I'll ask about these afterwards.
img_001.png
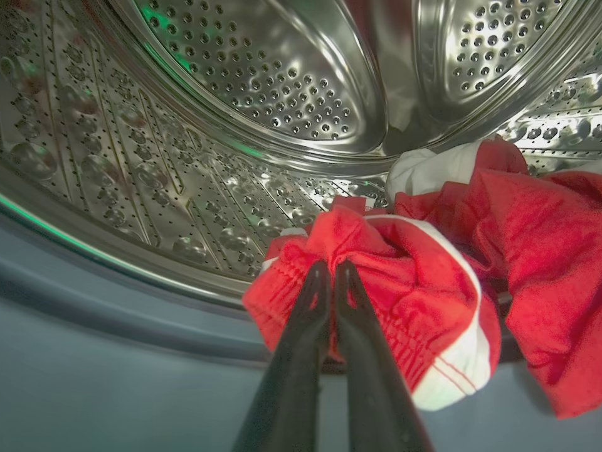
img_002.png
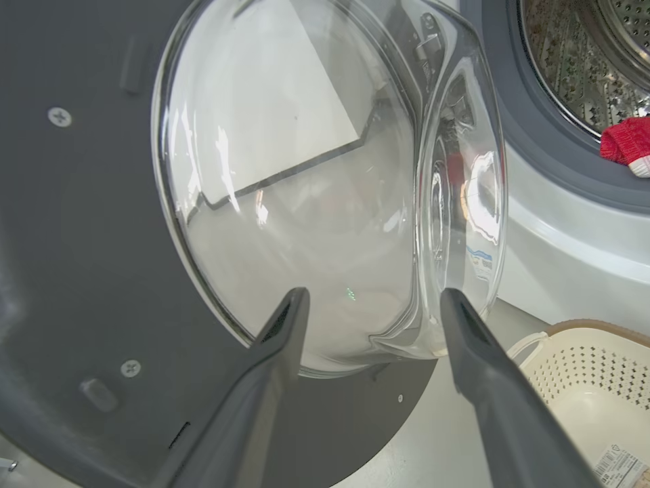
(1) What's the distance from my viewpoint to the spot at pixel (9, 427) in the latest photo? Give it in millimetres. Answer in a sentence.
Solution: It's 128mm away.
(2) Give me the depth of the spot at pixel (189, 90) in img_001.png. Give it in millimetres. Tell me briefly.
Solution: Roughly 321mm from the viewpoint.
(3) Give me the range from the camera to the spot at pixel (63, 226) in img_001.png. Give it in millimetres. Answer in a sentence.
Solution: The camera is 151mm from the spot at pixel (63, 226) in img_001.png.
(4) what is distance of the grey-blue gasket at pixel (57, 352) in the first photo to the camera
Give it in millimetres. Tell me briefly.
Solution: Maybe 126mm.
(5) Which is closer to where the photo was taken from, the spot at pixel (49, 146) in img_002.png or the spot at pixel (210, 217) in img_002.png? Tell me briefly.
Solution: Closer: the spot at pixel (49, 146) in img_002.png
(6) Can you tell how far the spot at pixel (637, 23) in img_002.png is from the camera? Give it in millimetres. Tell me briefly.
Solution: Depth: 427mm.
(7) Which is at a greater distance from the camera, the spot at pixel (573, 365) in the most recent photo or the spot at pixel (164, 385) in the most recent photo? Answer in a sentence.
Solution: The more distant is the spot at pixel (573, 365) in the most recent photo.
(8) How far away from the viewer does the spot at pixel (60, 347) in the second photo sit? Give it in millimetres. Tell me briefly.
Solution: Looks like 139mm.
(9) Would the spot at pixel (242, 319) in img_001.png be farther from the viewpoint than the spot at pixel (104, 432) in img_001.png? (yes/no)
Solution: yes
